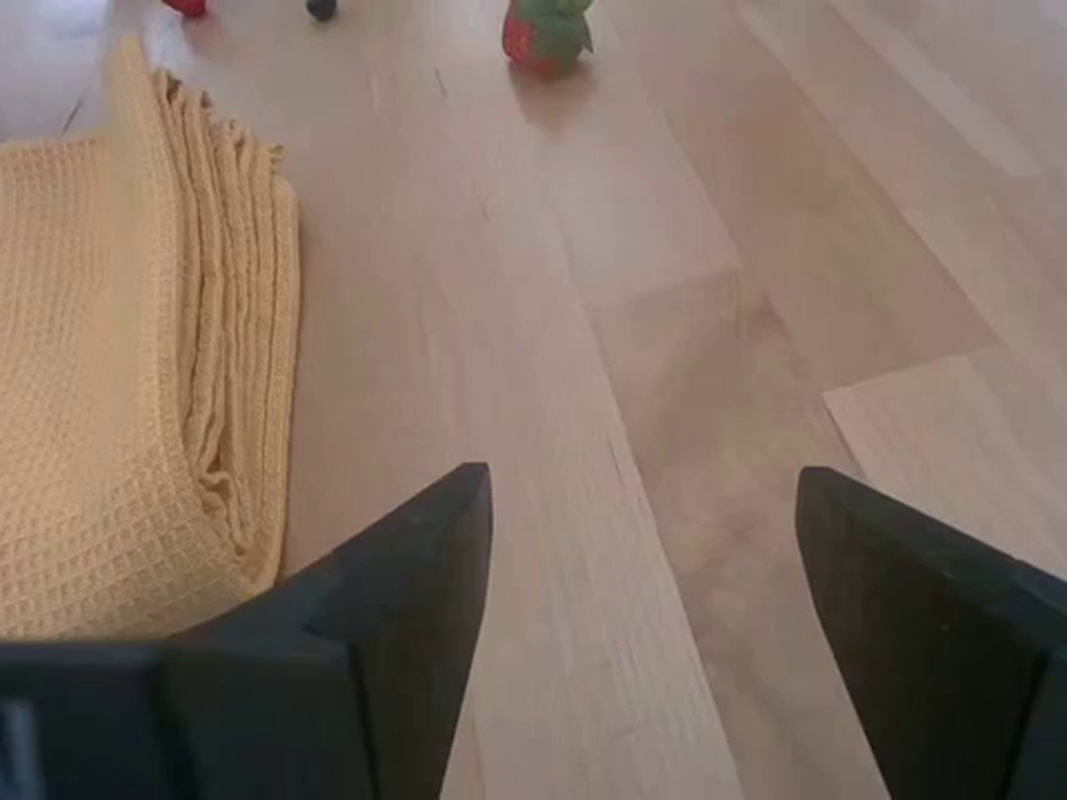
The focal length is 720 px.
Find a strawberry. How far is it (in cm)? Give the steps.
Pixel: (547, 34)
Edges: (501, 40), (592, 40)
Size in pixels = 592 - 501 = 91 px
True size ≈ 3.6 cm
Distance = focal length · true size / size in pixels = 720 · 3.6 / 91 = 28.5 cm
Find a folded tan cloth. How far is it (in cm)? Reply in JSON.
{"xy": [56, 381], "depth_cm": 18.1}
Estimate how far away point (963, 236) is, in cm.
20.3
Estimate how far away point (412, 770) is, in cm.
7.5
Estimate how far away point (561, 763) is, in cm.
13.9
